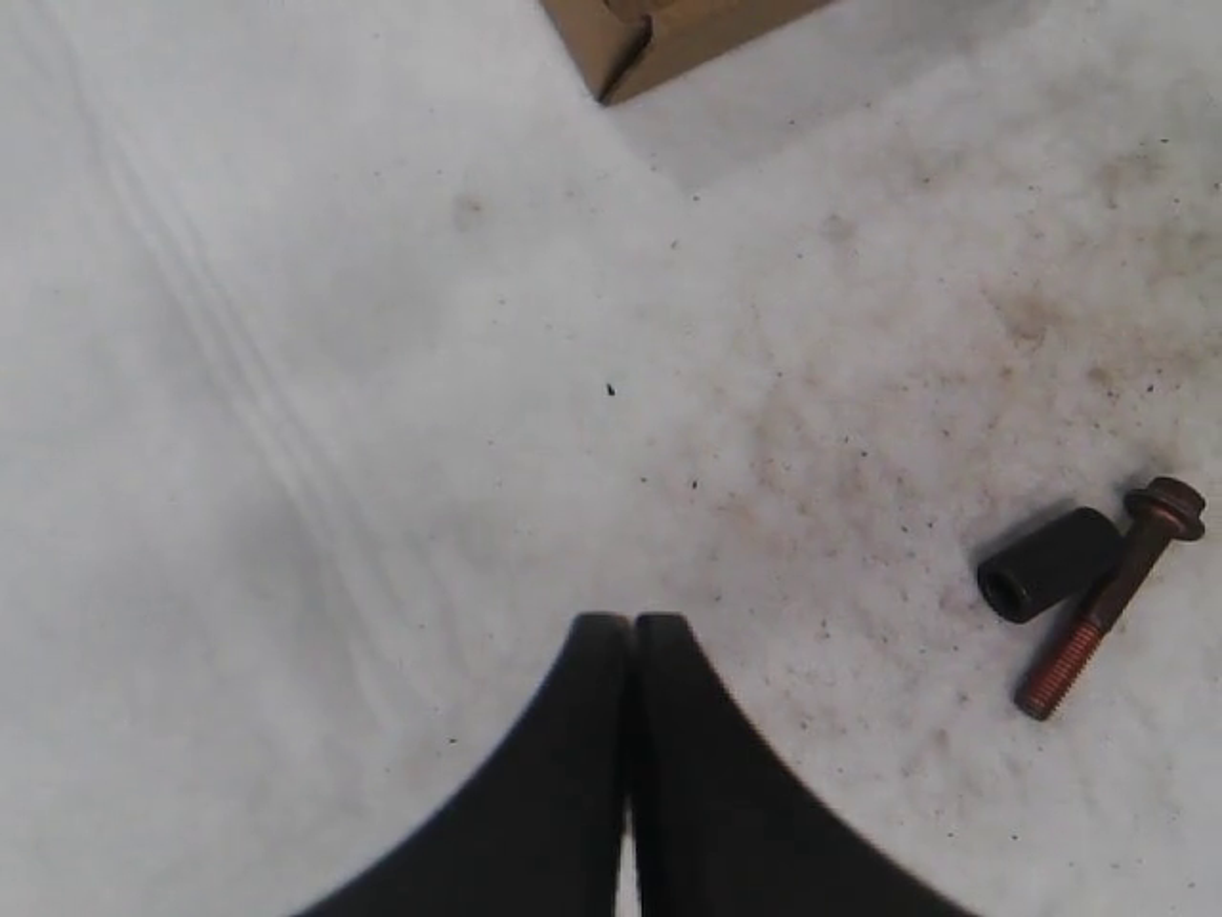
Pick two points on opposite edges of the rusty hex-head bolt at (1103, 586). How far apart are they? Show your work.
Actual size ≈ 7.0 cm
Edges: (1016, 691), (1188, 486)
Size in pixels = √((1188 − 1016)² + (691 − 486)²) = 268 px
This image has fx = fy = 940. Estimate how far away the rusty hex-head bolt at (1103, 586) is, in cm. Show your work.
Depth = focal length × actual size / size in pixels = 940 × 7.0 / 268 = 24.6 cm
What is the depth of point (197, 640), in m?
0.198
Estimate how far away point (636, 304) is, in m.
0.232
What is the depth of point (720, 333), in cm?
23.7
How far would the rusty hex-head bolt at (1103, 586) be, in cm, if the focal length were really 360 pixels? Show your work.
Depth = focal length × actual size / size in pixels = 360 × 7.0 / 268 = 9.4 cm
